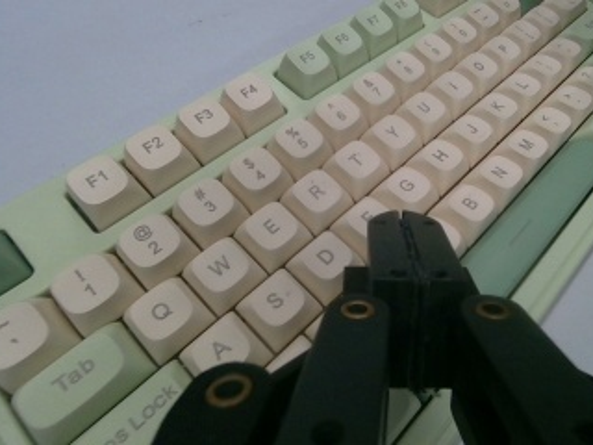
The width of one of the keys is 0.017 metres.
The depth of the keys is 0.130 metres.
